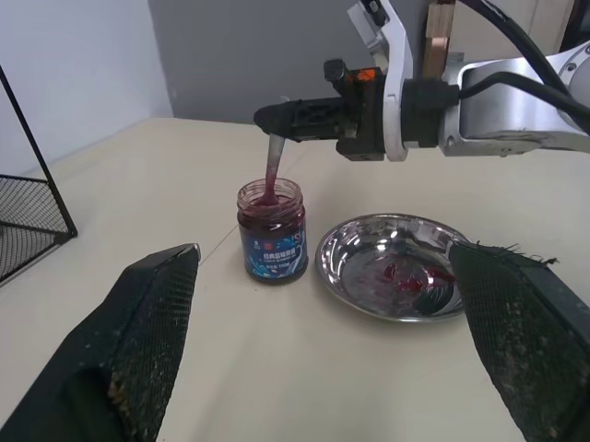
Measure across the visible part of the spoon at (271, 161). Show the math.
Real size ≈ 5.8 cm
Endpoints: (267, 206), (275, 134)
Size in the image = √((275 - 267)² + (206 - 134)²) = 72 px
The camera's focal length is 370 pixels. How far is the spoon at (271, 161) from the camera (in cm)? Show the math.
Distance = focal length × real size / size in the image = 370 × 5.8 / 72 = 29.8 cm
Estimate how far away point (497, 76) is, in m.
0.205
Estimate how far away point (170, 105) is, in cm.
84.3
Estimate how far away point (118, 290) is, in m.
0.069
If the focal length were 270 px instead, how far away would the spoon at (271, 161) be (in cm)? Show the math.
Distance = focal length × real size / size in the image = 270 × 5.8 / 72 = 21.8 cm
